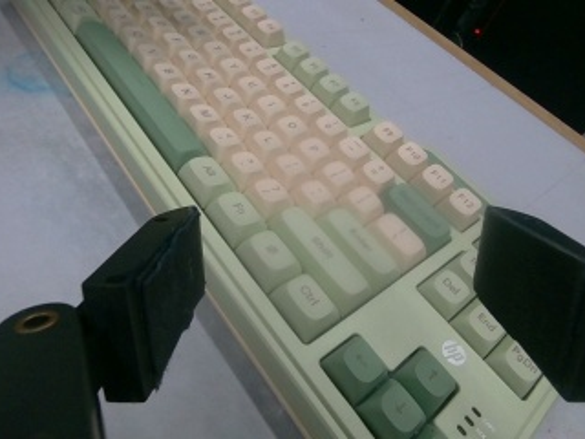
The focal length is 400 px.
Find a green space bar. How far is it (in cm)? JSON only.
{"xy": [170, 132], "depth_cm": 18.2}
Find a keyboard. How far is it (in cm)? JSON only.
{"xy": [245, 134], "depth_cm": 19.9}
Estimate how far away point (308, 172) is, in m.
0.19
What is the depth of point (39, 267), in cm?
15.2
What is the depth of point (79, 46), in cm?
21.3
